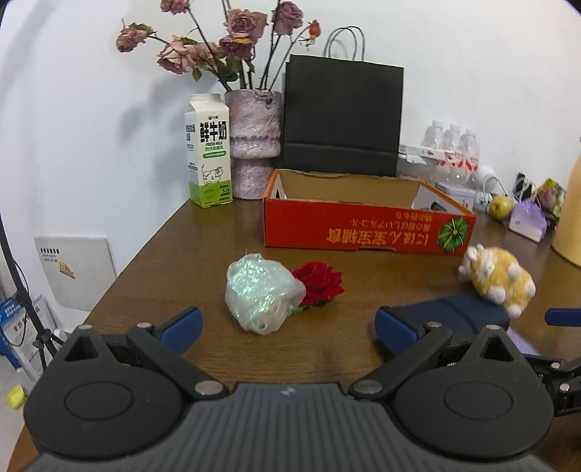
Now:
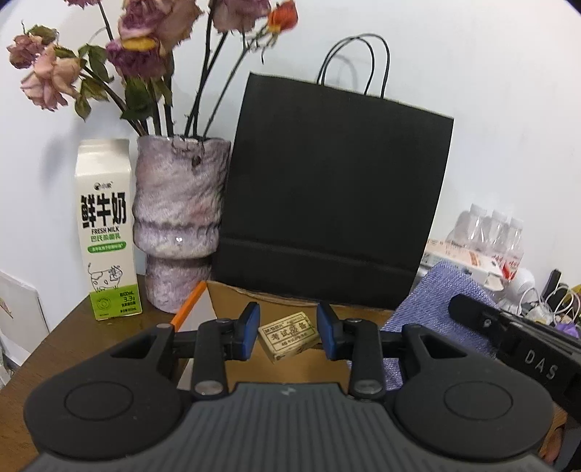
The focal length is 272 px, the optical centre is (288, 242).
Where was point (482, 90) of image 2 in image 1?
[430, 48]
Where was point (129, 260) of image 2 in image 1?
[227, 162]
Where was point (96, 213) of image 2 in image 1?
[209, 133]
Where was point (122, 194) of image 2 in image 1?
[224, 122]
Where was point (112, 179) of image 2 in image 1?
[218, 113]
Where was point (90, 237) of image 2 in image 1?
[205, 148]
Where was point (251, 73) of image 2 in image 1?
[291, 54]
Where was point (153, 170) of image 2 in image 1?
[243, 108]
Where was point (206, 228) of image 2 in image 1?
[274, 140]
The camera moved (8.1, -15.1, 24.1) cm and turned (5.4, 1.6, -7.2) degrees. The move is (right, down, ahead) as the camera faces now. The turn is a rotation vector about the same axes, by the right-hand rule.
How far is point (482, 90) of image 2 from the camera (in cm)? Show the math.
Same point in image 1: (430, 48)
Lens distortion: too large to triangulate
Depth ~ 34.1 cm
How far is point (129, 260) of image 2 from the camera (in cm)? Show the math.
Same point in image 1: (227, 162)
Lens distortion: too large to triangulate
Depth ~ 30.3 cm
